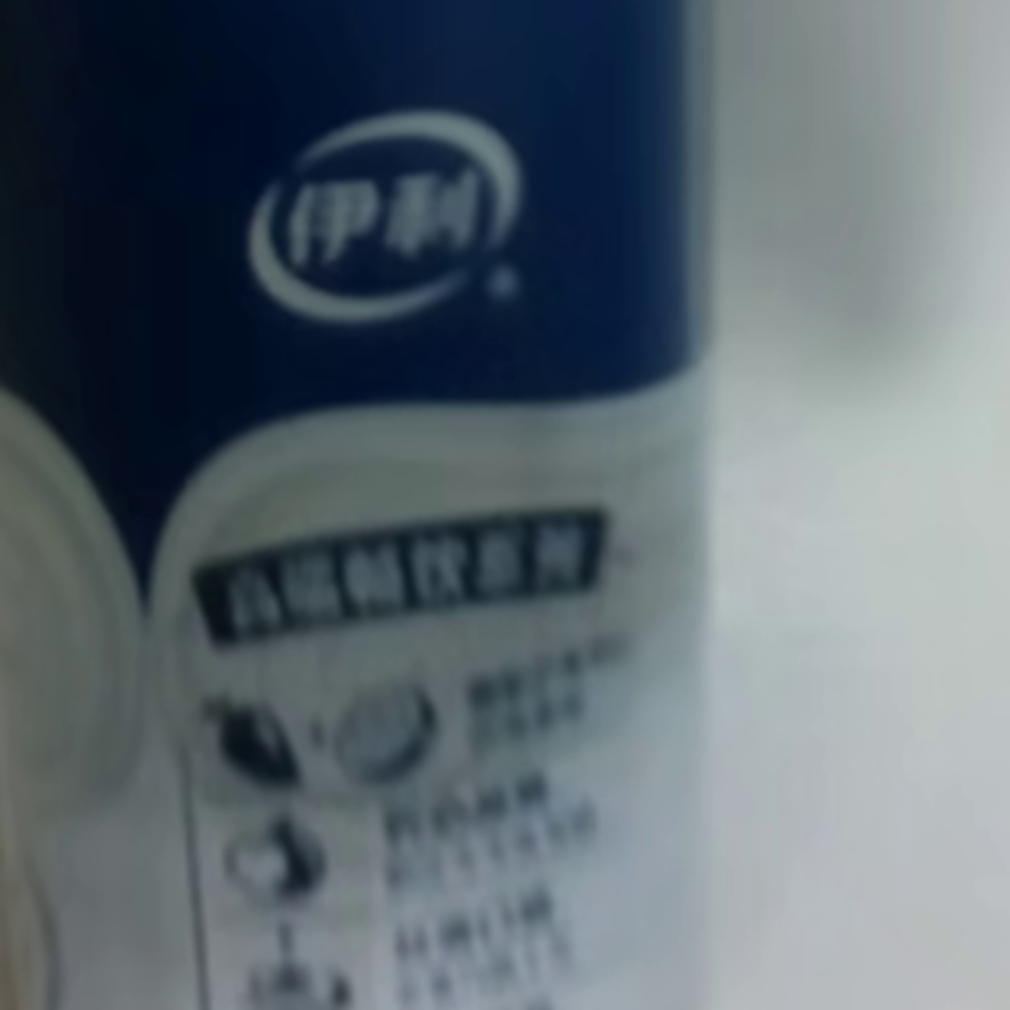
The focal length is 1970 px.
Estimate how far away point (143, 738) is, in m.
0.114
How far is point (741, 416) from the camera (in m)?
0.162
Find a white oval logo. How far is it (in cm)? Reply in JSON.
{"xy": [394, 213], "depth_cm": 10.4}
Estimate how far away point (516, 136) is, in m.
0.105
